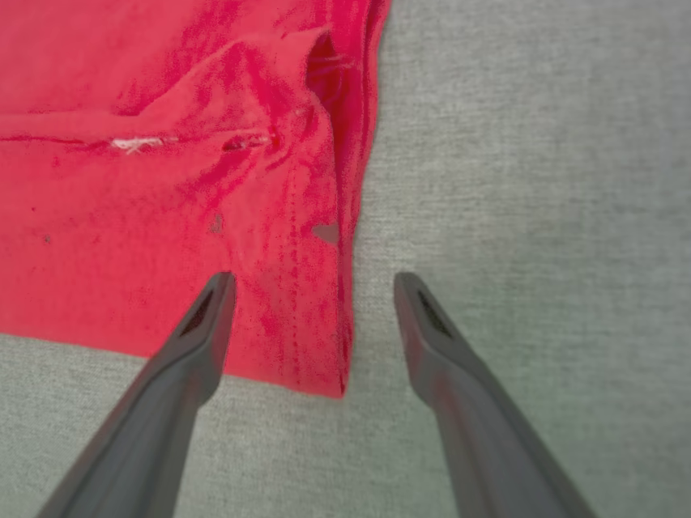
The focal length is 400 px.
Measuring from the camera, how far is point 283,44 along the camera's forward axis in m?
0.12

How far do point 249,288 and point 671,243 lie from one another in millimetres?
122

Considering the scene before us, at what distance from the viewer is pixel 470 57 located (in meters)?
0.12

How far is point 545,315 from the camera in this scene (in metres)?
0.12

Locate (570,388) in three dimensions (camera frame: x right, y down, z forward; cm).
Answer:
(6.3, 3.6, 11.6)

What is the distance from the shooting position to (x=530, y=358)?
117 mm

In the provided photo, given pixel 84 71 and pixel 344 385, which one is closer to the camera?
pixel 344 385

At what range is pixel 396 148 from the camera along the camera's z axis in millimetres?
125

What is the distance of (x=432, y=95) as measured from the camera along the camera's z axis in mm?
124

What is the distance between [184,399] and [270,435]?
0.07 meters

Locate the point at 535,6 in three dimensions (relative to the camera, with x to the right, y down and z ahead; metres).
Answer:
(0.057, -0.076, 0.122)

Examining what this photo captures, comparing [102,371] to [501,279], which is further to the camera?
[102,371]

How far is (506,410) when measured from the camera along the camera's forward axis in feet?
0.23

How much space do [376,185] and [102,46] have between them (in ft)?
0.41

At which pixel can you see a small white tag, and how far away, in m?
(134,145), 0.139 m

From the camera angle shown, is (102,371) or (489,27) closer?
(489,27)

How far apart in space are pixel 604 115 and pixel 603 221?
0.03 metres

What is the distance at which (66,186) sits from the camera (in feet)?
0.48
